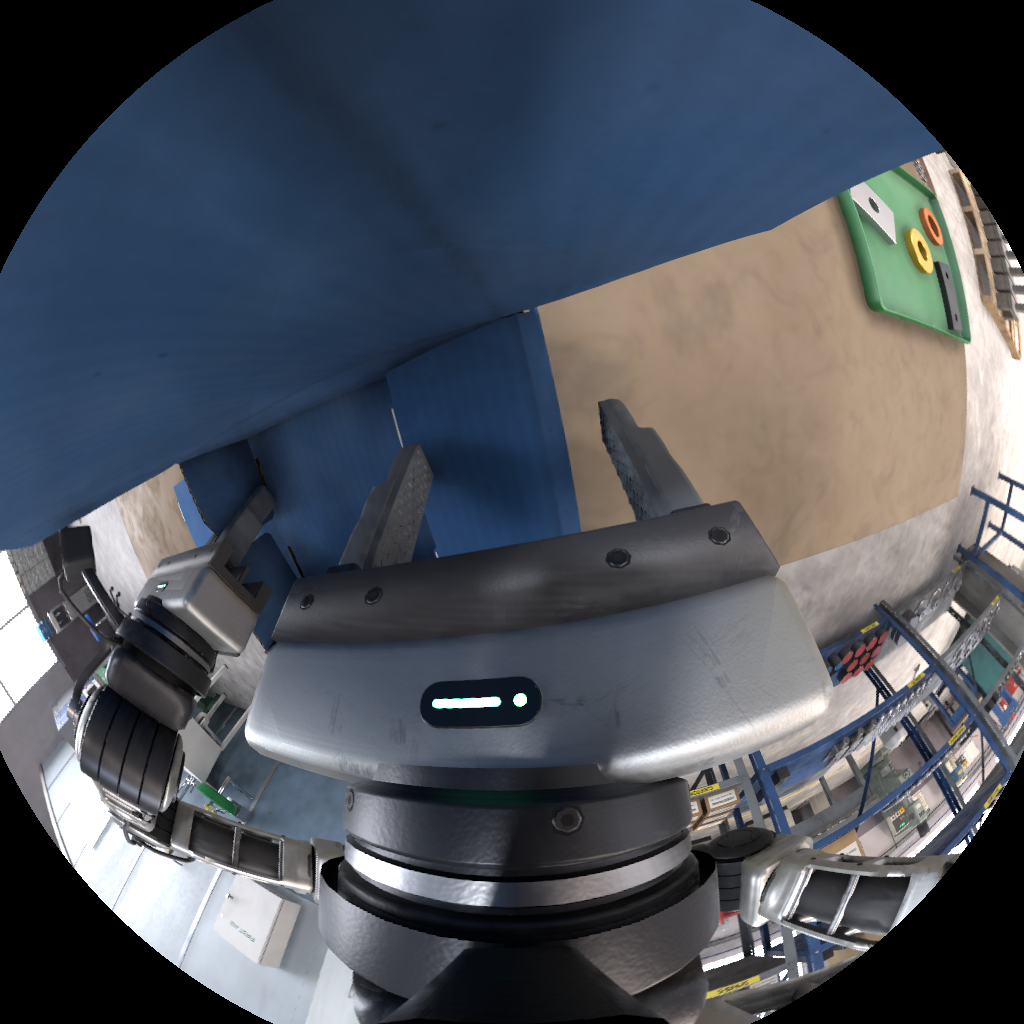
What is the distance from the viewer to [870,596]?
109.4 centimetres

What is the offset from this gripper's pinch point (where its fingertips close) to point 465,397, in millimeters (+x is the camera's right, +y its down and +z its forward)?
(-19, -15, -14)

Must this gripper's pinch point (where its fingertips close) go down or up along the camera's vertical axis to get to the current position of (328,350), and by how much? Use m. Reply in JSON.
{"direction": "up", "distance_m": 0.017}

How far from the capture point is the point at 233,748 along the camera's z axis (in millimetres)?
1545

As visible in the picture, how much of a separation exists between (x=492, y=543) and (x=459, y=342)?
0.301 feet

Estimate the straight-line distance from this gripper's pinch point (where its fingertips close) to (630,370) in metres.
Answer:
0.097

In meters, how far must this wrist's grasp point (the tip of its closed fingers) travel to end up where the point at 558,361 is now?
0.075

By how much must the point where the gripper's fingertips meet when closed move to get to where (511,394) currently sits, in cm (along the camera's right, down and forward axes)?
(0.0, -1.2, -2.5)

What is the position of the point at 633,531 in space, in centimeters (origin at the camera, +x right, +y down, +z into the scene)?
(2.4, 0.4, 6.3)

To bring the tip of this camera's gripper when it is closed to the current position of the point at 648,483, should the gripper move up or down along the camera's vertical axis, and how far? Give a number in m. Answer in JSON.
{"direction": "down", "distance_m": 0.024}

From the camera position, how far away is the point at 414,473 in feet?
0.453

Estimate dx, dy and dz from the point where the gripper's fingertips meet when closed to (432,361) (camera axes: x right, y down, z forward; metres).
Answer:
(-0.034, -0.033, -0.014)

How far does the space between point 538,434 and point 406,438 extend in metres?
0.072

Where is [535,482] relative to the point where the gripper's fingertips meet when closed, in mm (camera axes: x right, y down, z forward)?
(10, 21, -14)

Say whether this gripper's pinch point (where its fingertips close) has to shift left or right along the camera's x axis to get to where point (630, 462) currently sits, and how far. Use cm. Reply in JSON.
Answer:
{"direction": "right", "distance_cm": 3.8}

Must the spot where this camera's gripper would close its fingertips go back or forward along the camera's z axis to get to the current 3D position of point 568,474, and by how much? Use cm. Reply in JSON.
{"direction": "back", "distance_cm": 1.8}

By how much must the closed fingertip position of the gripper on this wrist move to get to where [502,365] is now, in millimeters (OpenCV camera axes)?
(-3, -23, -28)

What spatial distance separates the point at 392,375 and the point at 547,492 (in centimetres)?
9.4

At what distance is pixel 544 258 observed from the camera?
0.060 m

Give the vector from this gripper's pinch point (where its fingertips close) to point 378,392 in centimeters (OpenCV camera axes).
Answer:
(-8.6, -4.5, 5.1)
